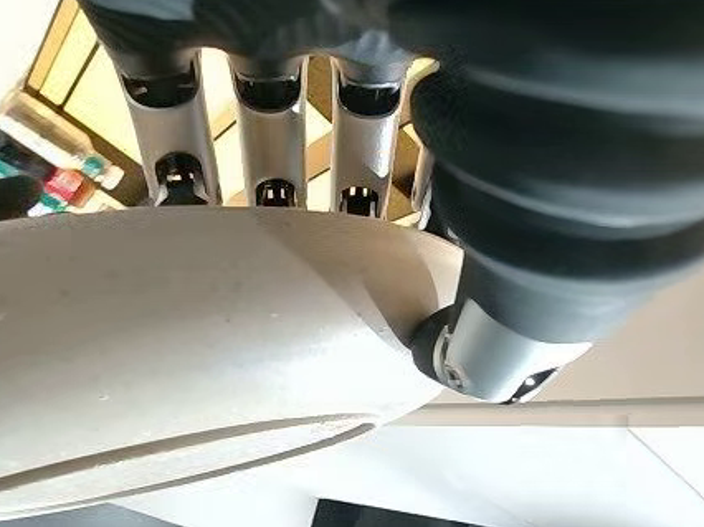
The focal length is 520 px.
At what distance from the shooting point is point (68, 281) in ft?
0.27

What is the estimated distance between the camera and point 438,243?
129 millimetres

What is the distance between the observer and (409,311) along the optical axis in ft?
0.37

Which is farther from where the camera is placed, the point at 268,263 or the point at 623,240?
the point at 268,263

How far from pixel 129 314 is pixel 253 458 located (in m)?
0.09

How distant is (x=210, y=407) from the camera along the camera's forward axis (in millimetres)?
94

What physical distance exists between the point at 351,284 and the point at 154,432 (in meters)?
0.05

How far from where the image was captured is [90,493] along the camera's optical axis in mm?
135

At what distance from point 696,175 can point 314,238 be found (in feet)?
0.21

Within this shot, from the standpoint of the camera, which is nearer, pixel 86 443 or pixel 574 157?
pixel 574 157

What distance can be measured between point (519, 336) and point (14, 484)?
0.312 ft

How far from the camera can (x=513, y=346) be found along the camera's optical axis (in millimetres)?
86

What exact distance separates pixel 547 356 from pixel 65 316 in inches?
3.10

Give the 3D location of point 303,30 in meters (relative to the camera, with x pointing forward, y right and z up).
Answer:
(0.087, -0.008, 0.036)

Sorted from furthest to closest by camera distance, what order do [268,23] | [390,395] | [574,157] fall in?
[390,395] > [268,23] > [574,157]

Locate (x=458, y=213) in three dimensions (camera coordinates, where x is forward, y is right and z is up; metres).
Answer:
(0.071, 0.014, 0.006)

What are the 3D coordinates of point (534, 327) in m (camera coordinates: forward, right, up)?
(0.079, 0.027, -0.010)

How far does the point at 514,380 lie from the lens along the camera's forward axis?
0.10 m

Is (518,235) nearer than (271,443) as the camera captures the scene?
Yes

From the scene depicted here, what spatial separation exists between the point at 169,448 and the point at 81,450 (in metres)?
0.02

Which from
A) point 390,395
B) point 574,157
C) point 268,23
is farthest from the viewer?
point 390,395

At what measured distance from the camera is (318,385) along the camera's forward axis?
0.345 ft

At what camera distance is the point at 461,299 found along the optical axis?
0.292ft
